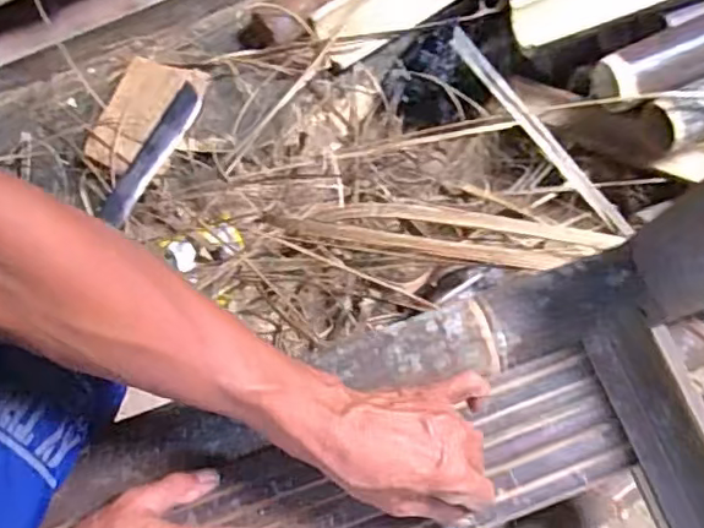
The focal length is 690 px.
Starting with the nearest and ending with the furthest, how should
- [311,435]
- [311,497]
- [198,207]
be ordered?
[311,435] < [311,497] < [198,207]

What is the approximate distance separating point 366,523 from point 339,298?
37.9cm

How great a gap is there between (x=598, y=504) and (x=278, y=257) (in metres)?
0.457

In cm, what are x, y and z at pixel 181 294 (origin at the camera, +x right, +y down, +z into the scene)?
(-10.0, 1.9, 40.0)

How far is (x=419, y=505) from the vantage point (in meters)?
0.449

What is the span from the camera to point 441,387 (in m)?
0.478

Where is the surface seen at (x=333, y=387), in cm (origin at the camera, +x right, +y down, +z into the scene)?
(-1.2, 8.2, 44.6)

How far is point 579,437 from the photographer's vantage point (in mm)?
532

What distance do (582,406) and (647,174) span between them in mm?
403

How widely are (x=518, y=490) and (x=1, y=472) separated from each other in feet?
1.196

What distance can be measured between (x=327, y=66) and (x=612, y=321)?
1.847 ft

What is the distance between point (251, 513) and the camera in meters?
0.497

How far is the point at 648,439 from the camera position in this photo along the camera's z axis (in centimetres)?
53.1

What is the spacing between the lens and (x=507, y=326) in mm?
546

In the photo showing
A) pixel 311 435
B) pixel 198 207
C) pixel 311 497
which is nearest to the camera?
pixel 311 435

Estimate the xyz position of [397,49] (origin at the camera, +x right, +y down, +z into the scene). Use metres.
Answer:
(0.059, -0.283, 0.951)

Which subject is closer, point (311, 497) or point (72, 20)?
point (311, 497)

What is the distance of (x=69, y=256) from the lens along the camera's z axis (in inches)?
14.32

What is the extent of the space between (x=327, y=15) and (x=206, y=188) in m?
0.284

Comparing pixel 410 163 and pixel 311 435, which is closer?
pixel 311 435

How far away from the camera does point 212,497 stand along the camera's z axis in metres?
0.498

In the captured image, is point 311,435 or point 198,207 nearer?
point 311,435

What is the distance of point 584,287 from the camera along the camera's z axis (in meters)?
0.548
